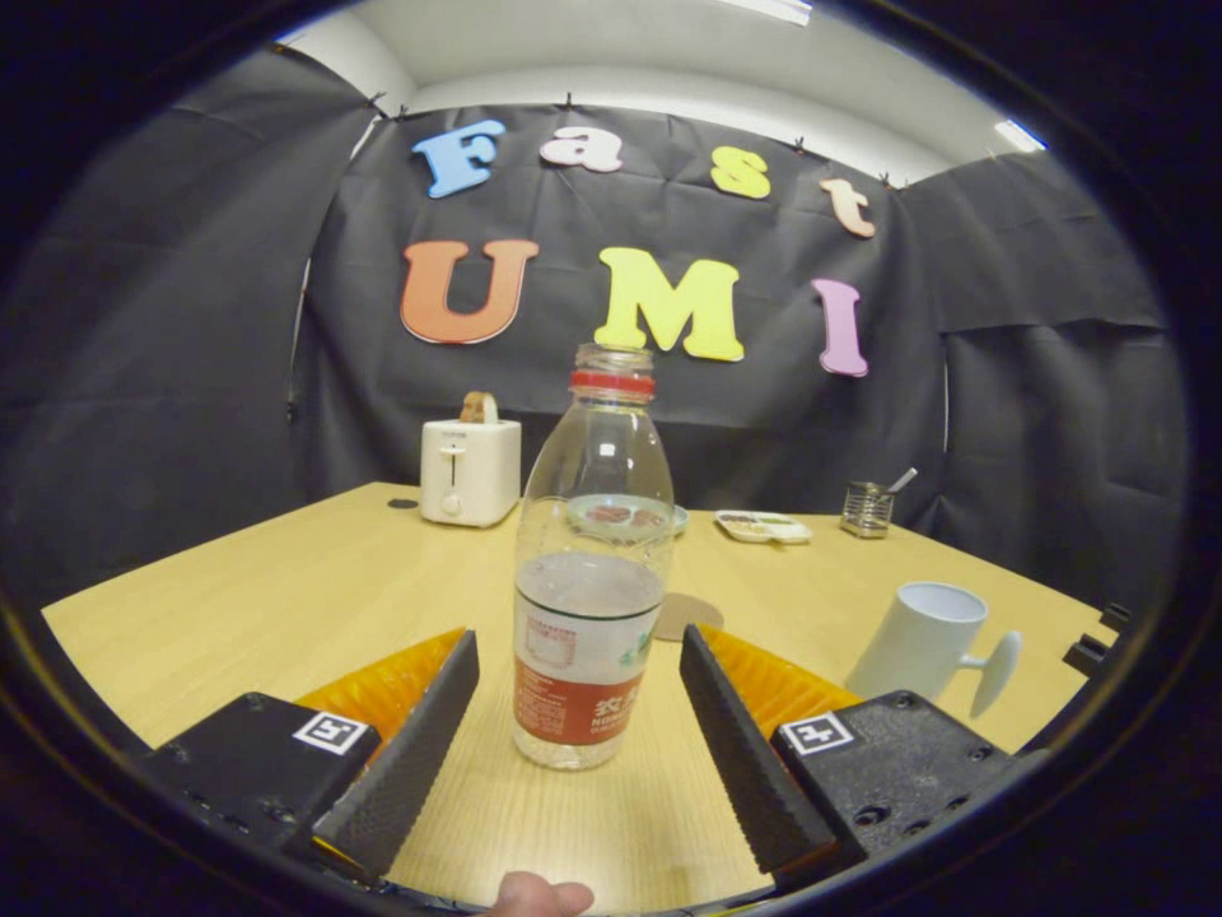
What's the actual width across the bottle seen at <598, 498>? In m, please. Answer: Probably around 0.058 metres.
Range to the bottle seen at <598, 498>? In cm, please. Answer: 14.3 centimetres, roughly.
